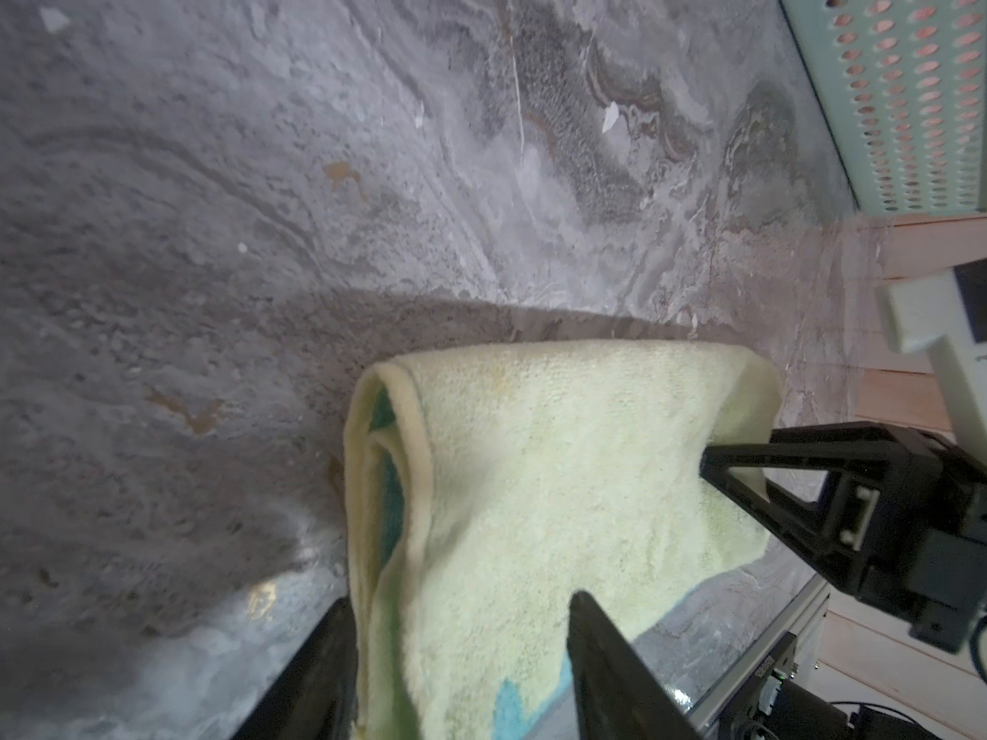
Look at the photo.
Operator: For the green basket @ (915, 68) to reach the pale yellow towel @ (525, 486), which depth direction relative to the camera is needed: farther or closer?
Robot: Closer.
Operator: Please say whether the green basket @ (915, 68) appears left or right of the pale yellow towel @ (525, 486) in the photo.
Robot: Right.
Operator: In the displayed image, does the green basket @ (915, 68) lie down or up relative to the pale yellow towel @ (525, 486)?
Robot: Up.
